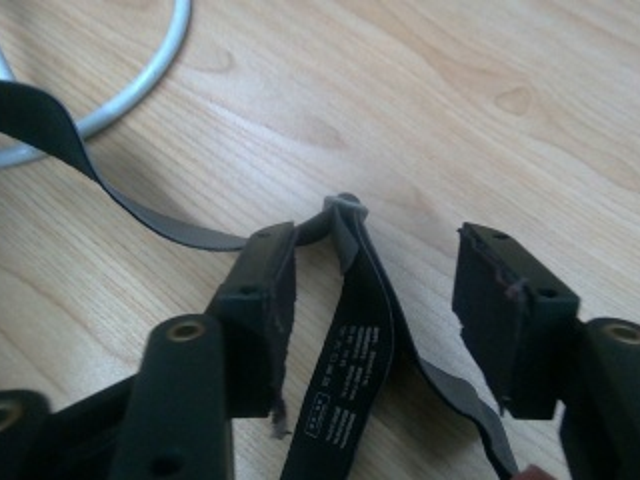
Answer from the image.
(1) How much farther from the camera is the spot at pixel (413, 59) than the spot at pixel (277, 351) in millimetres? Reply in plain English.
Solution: Along the optical axis, the spot at pixel (413, 59) is offset behind the spot at pixel (277, 351) by 87mm.
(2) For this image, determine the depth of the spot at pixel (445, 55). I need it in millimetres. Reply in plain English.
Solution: From where the picture was taken, the spot at pixel (445, 55) is about 167mm away.
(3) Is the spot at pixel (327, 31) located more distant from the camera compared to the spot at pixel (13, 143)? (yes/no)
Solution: Yes
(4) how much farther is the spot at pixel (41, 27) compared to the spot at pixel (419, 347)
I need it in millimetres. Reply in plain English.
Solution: The distance from the camera to the spot at pixel (41, 27) exceeds that to the spot at pixel (419, 347) by 29mm.
